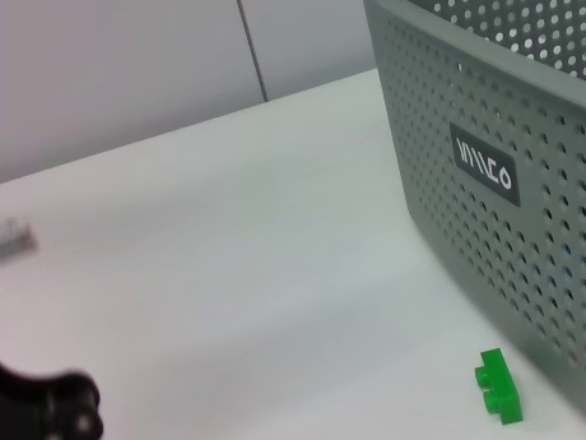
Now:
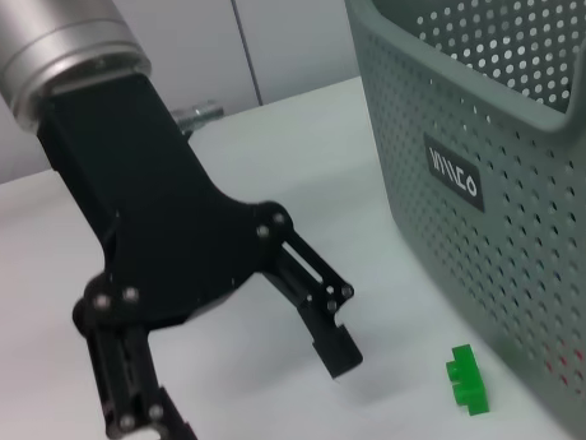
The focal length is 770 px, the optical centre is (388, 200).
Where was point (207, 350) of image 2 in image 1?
[218, 356]
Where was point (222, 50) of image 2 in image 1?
[226, 45]
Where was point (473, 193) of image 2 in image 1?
[507, 186]
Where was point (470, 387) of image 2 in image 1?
[502, 394]
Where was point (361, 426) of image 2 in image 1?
[385, 437]
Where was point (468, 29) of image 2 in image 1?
[486, 17]
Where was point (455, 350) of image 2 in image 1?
[484, 354]
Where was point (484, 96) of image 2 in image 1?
[526, 78]
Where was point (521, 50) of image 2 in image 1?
[542, 38]
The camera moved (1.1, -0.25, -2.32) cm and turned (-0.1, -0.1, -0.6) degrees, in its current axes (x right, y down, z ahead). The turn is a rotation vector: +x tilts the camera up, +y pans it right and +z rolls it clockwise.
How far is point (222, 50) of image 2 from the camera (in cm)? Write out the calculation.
In image 1: (226, 45)
Lens distortion: small
With the camera's turn undone = (226, 45) rotated by (0.1, 0.1, 0.6) degrees = (229, 42)
Shift in y = 42 - 50 = -8 px, too small to triangulate
Depth by eye ~ 71.5 cm
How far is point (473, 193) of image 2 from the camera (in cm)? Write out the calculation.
In image 1: (507, 186)
Lens distortion: small
With the camera's turn undone = (507, 186) rotated by (0.1, 0.1, 0.6) degrees = (509, 186)
Shift in x = 509 - 473 = 36 px
Pixels from centre = 509 - 388 = 121 px
Depth = (focal length * move right - pixels from centre * move ahead) / shift = (770 * 1.1 - 121 * (-2.32)) / 36 = (847 - (-280.72)) / 36 = 1127.72 / 36 = 31.3 cm
